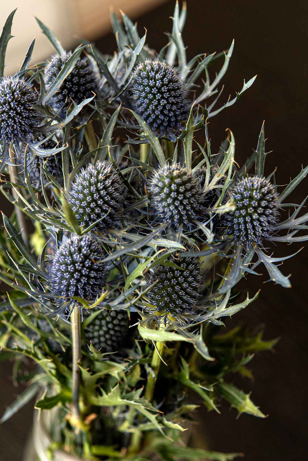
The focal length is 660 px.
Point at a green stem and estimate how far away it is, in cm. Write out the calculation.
Pixel: (148, 392)
Edge pixels: (132, 453), (161, 325)
Apparent size = sqrt((161 - 132)^2 + (453 - 325)^2) = 131 px
Real size ≈ 4.9 cm
Distance = focal length * real size / apparent size = 660 * 4.9 / 131 = 24.7 cm
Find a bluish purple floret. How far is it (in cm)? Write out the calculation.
Pixel: (160, 97)
Edge pixels: (146, 61), (172, 130)
Apparent size = sqrt((172 - 146)^2 + (130 - 61)^2) = 74 px
Real size ≈ 2.6 cm
Distance = focal length * real size / apparent size = 660 * 2.6 / 74 = 23.2 cm
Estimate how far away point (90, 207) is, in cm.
21.3
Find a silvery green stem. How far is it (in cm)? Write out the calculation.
Pixel: (75, 362)
Edge pixels: (75, 421), (76, 306)
Apparent size = sqrt((76 - 75)^2 + (421 - 306)^2) = 115 px
Real size ≈ 4.1 cm
Distance = focal length * real size / apparent size = 660 * 4.1 / 115 = 23.5 cm
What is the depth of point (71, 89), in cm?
23.9
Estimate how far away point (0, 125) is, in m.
0.224
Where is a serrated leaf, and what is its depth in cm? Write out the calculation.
Pixel: (176, 337)
Edge pixels: (138, 328), (213, 358)
Apparent size = sqrt((213 - 138)^2 + (358 - 328)^2) = 81 px
Real size ≈ 2.5 cm
Distance = focal length * real size / apparent size = 660 * 2.5 / 81 = 20.4 cm
